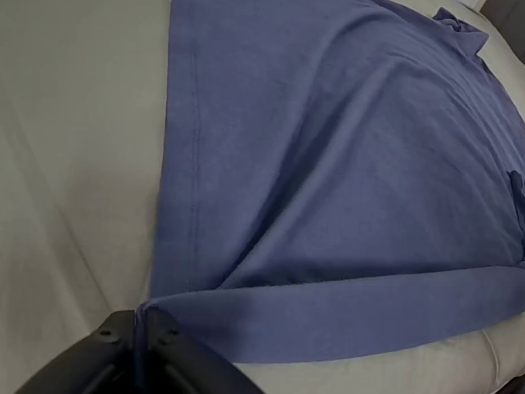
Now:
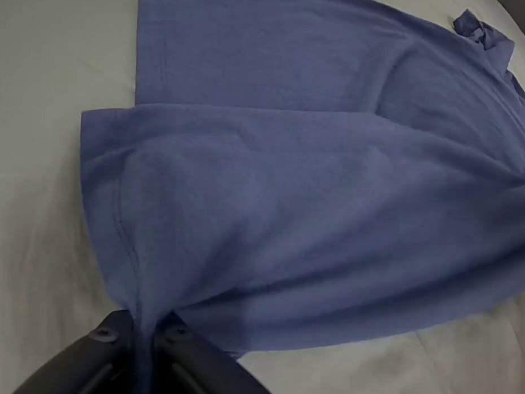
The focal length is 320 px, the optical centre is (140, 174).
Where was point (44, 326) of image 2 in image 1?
[84, 114]
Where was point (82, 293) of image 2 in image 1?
[116, 97]
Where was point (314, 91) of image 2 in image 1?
[292, 21]
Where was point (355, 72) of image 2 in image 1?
[327, 18]
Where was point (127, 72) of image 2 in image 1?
out of view
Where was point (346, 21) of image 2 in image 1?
out of view
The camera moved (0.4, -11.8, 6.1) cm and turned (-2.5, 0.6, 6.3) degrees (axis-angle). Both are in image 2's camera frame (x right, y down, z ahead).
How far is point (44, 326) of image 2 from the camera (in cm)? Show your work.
Match in image 1: (84, 114)
Lens distortion: too large to triangulate
Depth by eye ≈ 14.2 cm
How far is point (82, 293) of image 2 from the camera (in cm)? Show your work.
Match in image 1: (116, 97)
Lens distortion: too large to triangulate
Depth by eye ≈ 15.0 cm
